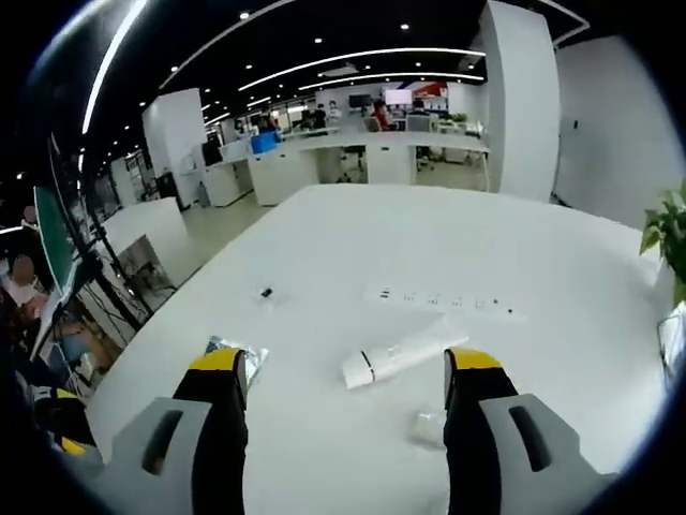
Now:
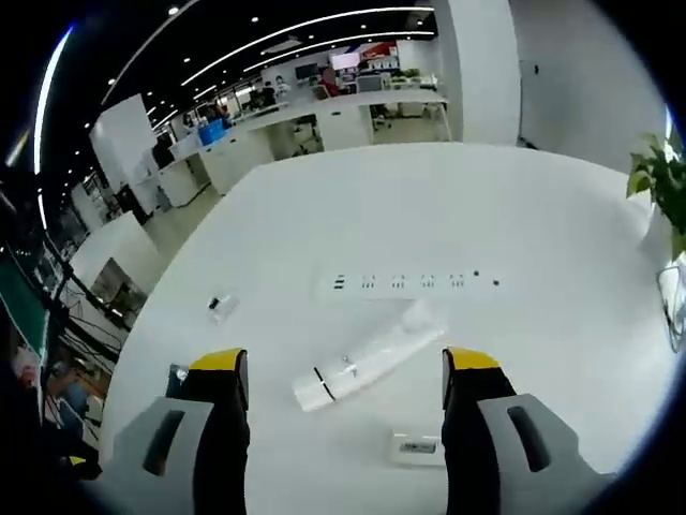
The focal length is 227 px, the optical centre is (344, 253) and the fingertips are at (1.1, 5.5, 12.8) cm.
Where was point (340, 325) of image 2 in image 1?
[382, 324]
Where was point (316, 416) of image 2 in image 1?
[357, 394]
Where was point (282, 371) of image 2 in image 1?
[329, 353]
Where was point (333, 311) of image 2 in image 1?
[375, 314]
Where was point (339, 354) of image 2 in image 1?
[380, 345]
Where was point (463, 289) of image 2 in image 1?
[484, 311]
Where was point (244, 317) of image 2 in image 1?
[295, 307]
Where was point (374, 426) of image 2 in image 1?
[405, 405]
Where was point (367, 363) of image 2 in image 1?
[402, 355]
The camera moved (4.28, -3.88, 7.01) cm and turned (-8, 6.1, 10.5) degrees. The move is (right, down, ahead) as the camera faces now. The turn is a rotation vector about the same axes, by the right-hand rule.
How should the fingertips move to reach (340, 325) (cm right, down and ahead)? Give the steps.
In image 1: (382, 324)
Lens distortion: small
Corrected for the turn = (382, 324) rotated by (8, -6.1, -10.5) degrees = (366, 284)
Parallax in y = 284 - 325 = -41 px
Pixels from centre = 284 - 253 = 31 px
Depth = (focal length · move down - pixels from centre · move ahead) / parallax = (227 · (-3.88) - 31 · 7.01) / (-41) = (-880.76 - 217.31) / (-41) = -1098.07 / (-41) = 26.8 cm
Right of the camera ≈ -0.5 cm
Down from the camera ≈ 8.9 cm
Offset = (right, down, depth) - fingertips = (-0.5, 8.9, 26.8) - (1.1, 5.5, 12.8) = (-1.6, 3.4, 14.0) cm
Between the fingers? no
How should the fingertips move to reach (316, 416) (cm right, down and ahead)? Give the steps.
In image 1: (357, 394)
Lens distortion: too large to triangulate
Estimated depth ≈ 19.7 cm
Right of the camera ≈ -3.0 cm
Down from the camera ≈ 17.7 cm
Offset = (right, down, depth) - fingertips = (-3.0, 17.7, 19.7) - (1.1, 5.5, 12.8) = (-4.1, 12.2, 6.9) cm
Between the fingers? no
